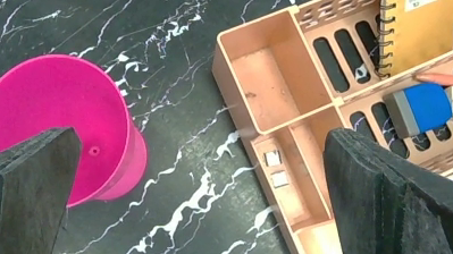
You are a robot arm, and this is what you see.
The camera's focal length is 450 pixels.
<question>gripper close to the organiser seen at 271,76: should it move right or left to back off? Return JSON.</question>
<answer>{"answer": "left"}</answer>
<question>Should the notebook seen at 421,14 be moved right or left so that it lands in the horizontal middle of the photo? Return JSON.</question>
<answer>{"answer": "left"}</answer>
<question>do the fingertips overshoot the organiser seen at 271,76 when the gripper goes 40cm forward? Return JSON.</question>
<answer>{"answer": true}</answer>
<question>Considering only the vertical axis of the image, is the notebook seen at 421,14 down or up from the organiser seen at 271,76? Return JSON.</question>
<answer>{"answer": "up"}</answer>
